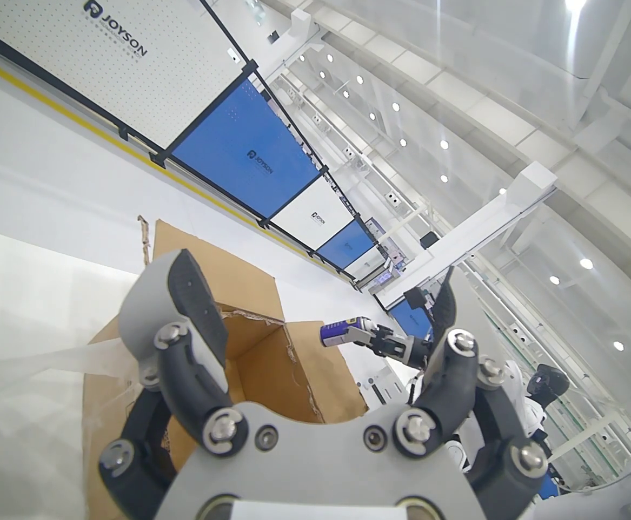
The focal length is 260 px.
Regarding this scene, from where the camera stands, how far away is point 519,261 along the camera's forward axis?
697.6 cm

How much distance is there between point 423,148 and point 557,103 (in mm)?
3235

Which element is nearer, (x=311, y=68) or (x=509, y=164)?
(x=509, y=164)

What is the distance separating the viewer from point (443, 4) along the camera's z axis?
4.767 m

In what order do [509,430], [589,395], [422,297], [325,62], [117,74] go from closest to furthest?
[509,430] < [422,297] < [117,74] < [589,395] < [325,62]

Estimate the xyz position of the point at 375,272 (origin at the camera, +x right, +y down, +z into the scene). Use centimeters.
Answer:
(144.1, 29.5, 615.1)

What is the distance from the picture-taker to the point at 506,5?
3908 millimetres

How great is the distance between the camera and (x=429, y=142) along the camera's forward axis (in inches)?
271.24

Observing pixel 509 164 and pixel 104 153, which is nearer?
pixel 104 153

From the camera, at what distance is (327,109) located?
25.433 ft

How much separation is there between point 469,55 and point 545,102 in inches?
74.14

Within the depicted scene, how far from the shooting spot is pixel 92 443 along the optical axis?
28.7cm

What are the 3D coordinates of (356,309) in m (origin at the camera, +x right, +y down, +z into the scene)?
(0.788, 0.934, 4.911)

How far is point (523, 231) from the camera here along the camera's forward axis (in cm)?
630.8

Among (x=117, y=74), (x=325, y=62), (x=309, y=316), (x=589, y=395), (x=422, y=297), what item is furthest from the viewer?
(x=325, y=62)

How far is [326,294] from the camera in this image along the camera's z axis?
4.049 m

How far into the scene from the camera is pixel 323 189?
3560 millimetres

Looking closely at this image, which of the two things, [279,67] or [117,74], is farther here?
[279,67]

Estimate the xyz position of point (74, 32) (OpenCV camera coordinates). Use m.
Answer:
(-1.470, -1.380, 1.404)

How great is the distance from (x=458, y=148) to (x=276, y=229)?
5.557 meters

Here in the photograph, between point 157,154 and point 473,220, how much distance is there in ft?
19.458

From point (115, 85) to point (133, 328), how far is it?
2454 millimetres

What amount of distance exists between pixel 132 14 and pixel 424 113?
273.07 inches
